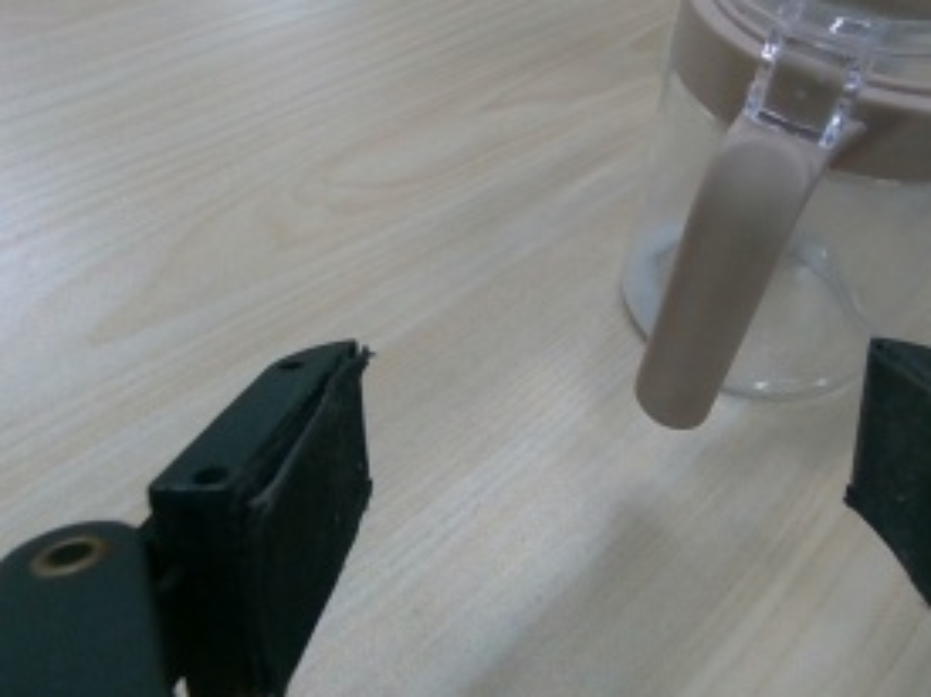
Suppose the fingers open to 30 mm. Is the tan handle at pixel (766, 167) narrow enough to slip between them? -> Yes.
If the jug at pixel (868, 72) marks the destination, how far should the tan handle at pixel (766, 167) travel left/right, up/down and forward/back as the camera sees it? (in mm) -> right 16; up 15; back 2
